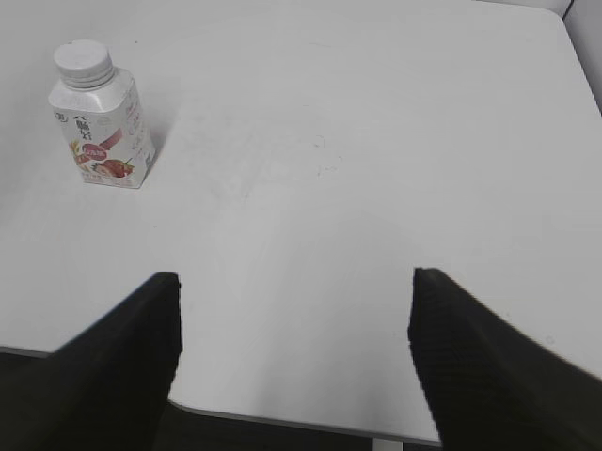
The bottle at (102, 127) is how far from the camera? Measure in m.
The bottle at (102, 127) sits about 0.374 metres away.
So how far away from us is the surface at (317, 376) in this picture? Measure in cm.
I'd say 34.0 centimetres.
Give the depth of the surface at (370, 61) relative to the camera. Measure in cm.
About 56.9 centimetres.
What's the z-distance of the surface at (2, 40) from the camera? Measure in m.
0.558 metres, roughly.
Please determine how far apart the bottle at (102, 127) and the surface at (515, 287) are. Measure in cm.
About 36.7 centimetres.
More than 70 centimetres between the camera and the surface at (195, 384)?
no
